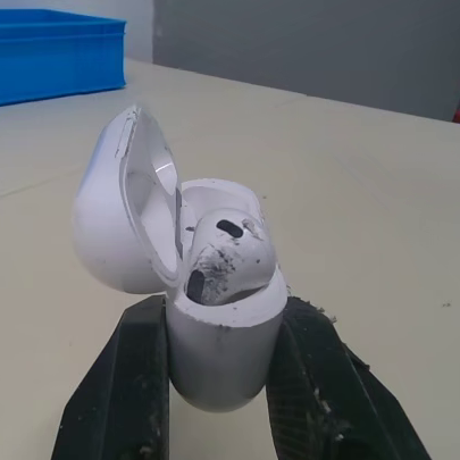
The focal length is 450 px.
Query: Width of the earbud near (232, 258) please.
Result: 14 millimeters
